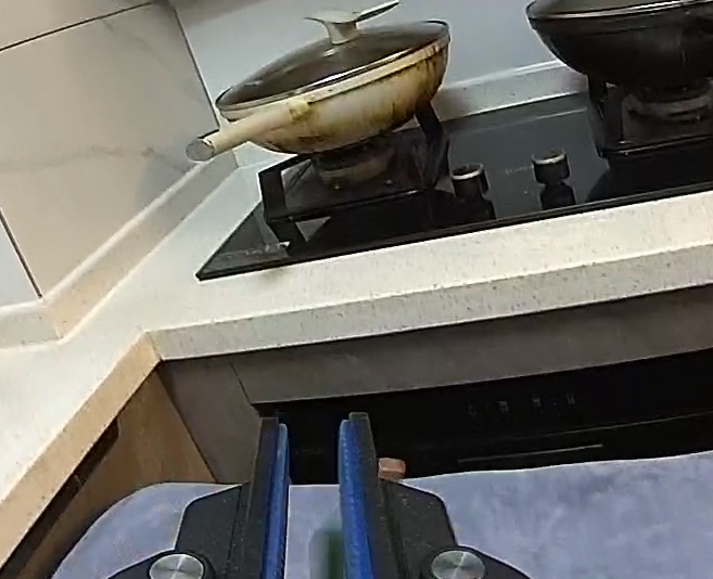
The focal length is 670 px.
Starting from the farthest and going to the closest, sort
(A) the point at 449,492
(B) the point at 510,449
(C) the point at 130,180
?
(C) the point at 130,180 → (B) the point at 510,449 → (A) the point at 449,492

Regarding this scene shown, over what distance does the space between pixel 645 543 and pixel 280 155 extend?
0.983m

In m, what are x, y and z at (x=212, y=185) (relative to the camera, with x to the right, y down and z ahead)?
(-0.251, -0.181, 1.150)

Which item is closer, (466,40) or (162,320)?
(162,320)

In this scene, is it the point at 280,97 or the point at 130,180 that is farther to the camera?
the point at 130,180

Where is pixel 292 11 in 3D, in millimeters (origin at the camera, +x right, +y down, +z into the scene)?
(-106, -481, 1092)

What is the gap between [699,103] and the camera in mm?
732

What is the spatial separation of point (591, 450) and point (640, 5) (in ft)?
1.531

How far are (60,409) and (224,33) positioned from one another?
2.586 feet

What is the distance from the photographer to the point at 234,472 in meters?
0.828

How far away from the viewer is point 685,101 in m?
0.733

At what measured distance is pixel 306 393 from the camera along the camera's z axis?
28.45 inches

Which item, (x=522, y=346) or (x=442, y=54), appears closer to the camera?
(x=522, y=346)

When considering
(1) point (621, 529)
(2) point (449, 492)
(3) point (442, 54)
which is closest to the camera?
(1) point (621, 529)

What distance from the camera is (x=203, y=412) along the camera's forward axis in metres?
0.779

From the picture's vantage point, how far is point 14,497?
1.678ft

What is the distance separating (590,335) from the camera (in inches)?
23.91

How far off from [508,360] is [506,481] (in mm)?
206

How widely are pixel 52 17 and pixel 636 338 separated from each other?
2.765 feet

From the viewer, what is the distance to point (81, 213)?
0.849 metres

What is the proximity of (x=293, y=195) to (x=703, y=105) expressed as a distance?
555 millimetres

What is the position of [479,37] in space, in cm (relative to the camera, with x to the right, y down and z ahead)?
(20.7, -41.4, 104.6)

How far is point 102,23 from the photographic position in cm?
92.9
